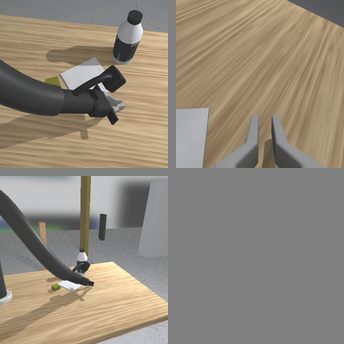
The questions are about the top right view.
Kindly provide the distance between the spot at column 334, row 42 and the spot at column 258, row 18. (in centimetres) about 13.8 cm
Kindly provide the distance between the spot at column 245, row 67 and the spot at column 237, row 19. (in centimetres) about 9.4 cm
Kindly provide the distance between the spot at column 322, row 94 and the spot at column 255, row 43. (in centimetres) about 10.7 cm
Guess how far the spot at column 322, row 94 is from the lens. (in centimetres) about 13.4 cm
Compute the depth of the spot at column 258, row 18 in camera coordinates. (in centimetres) about 19.5 cm
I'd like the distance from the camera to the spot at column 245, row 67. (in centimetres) about 13.3 cm
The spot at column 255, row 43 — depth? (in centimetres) about 15.9 cm
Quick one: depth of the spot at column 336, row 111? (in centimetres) about 12.5 cm
